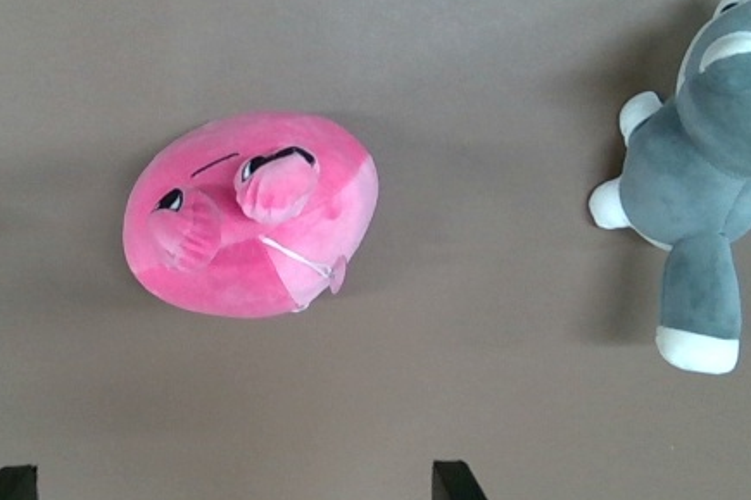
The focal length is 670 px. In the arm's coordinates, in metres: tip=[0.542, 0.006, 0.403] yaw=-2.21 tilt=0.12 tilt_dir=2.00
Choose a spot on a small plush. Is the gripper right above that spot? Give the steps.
Small plush: pixel (712, 156)
Where the gripper would land: (281, 236)
Offset right in the picture ~ 0.285 m
Offset up in the picture ~ 0.044 m
Picture right, in the arm's axes = (cos(yaw), sin(yaw)) = (cos(-2.21), sin(-2.21)) = (-0.597, -0.803)
Picture up, in the arm's axes = (-sin(yaw), cos(yaw)) = (0.803, -0.597)
Move = offset right * picture right + offset up * picture up = 0.285 * (-0.597, -0.803) + 0.044 * (0.803, -0.597) = (-0.135, -0.255) m
Target = tip + move = (0.542, 0.006) + (-0.135, -0.255) = (0.407, -0.249) m
Distance to move = sqrt((-0.135)**2 + (-0.255)**2) = 0.289 m
Lined up (within 0.02 m)? 0.289 >= 0.02, so no
